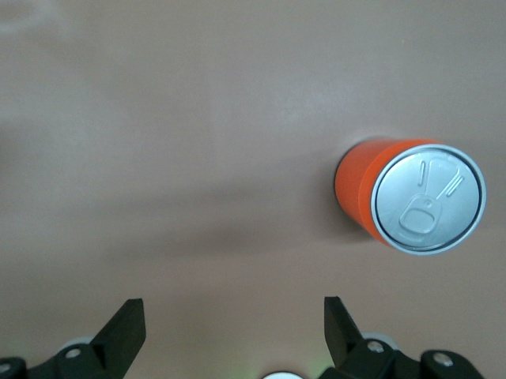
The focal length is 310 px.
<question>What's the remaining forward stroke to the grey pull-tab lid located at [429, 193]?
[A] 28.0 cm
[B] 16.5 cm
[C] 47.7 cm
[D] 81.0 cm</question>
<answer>[A] 28.0 cm</answer>
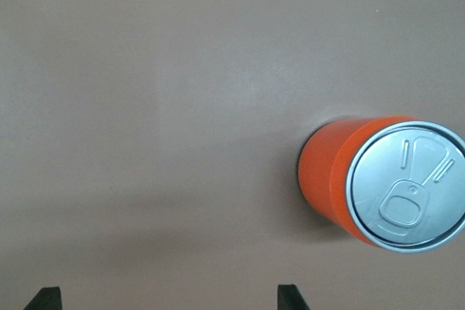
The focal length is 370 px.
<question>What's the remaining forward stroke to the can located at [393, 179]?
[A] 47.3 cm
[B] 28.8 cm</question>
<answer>[B] 28.8 cm</answer>
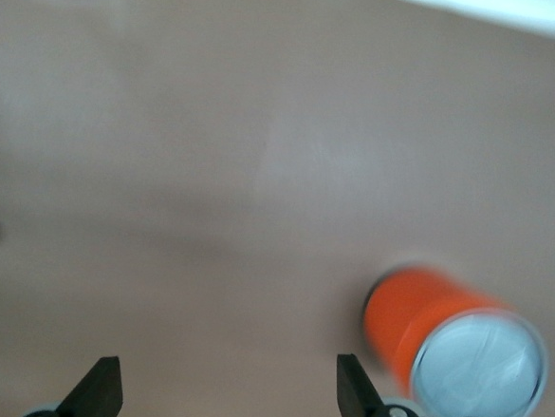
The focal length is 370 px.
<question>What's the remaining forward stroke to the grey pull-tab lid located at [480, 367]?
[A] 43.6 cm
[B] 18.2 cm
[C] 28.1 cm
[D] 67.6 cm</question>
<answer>[C] 28.1 cm</answer>
